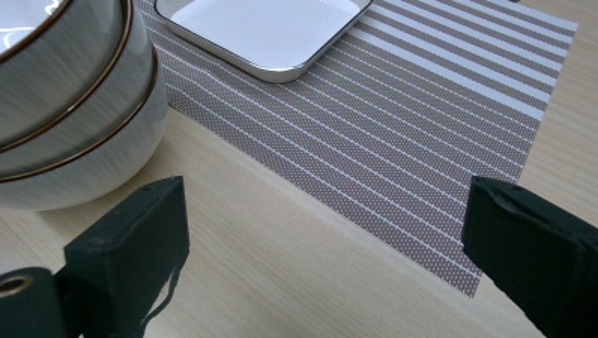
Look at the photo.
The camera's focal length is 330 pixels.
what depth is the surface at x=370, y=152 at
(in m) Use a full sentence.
Seen from the camera, the surface at x=370, y=152 lies at a depth of 0.218 m.
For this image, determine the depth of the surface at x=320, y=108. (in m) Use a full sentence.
The range from the camera to the surface at x=320, y=108 is 0.237 m.
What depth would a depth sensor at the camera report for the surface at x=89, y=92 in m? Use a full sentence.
The estimated depth of the surface at x=89, y=92 from the camera is 0.122 m.
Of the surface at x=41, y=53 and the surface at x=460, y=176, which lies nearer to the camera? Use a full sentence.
Comparing how far the surface at x=41, y=53 and the surface at x=460, y=176 are from the camera, the nearer is the surface at x=41, y=53.
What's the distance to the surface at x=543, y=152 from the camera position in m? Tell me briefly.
The surface at x=543, y=152 sits 0.225 m from the camera.
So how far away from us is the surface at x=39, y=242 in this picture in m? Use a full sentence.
Along the camera's viewing axis, the surface at x=39, y=242 is 0.177 m out.
